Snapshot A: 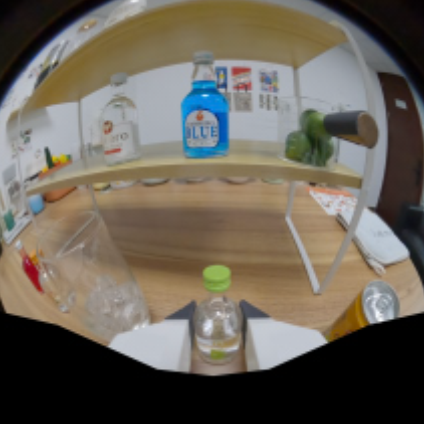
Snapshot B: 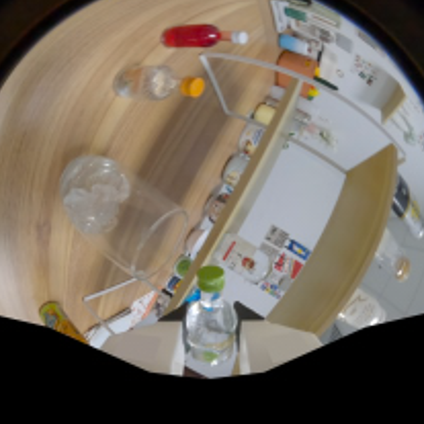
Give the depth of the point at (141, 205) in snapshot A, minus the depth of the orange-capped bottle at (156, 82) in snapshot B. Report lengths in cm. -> 31.9
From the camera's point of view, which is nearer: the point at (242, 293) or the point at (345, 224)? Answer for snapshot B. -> point at (345, 224)
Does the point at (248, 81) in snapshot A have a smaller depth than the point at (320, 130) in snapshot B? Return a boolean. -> false
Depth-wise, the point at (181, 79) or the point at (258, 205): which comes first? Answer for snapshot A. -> point at (258, 205)
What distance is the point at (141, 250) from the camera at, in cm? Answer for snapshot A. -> 28.0
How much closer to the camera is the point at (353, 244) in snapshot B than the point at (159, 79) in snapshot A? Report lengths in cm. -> 133.3
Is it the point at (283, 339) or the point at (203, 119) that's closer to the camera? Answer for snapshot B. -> point at (283, 339)
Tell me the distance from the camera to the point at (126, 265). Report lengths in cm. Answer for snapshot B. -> 10.3
